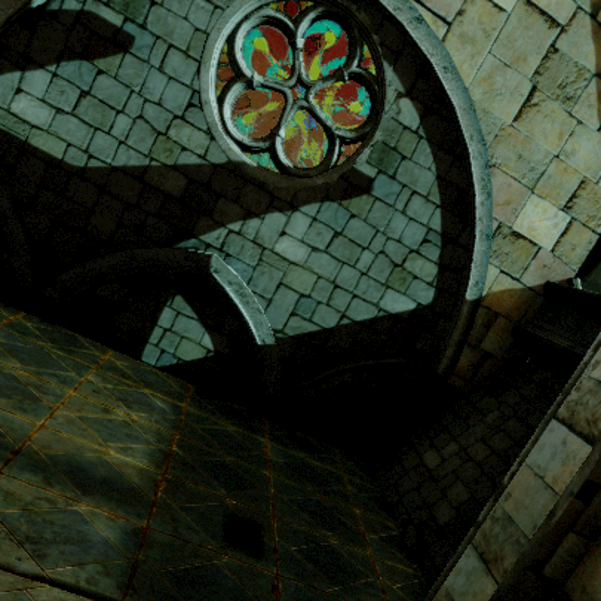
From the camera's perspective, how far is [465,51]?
758 centimetres

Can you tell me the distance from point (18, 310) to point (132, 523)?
15.0 ft

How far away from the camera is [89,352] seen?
735 cm

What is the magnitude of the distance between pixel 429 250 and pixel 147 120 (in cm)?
498

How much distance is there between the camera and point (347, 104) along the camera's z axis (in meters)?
13.3

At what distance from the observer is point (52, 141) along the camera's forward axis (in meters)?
7.29

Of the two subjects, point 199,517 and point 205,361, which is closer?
point 199,517

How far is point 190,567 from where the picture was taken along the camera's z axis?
428cm

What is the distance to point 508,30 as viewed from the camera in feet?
24.9

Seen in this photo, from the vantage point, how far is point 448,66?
758 centimetres

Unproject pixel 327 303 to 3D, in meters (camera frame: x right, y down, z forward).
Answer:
(0.46, 0.07, 8.21)

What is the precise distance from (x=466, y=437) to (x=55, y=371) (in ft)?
20.7

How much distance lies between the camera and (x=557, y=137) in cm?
800

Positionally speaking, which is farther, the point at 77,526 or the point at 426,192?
the point at 426,192

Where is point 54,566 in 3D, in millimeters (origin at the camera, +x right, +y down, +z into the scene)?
(-1916, 2072, 3630)

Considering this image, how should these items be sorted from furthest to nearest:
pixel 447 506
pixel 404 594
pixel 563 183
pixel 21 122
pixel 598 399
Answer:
pixel 563 183 → pixel 21 122 → pixel 447 506 → pixel 404 594 → pixel 598 399

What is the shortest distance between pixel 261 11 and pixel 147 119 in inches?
92.8

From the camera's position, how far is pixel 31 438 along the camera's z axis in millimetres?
4871

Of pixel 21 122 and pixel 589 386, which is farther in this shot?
pixel 21 122

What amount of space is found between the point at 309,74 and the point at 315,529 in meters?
11.4

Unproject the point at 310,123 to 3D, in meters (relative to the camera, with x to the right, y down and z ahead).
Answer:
(0.29, -4.84, 13.34)

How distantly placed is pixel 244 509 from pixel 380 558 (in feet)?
6.39

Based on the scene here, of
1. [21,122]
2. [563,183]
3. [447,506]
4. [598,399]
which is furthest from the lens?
[563,183]
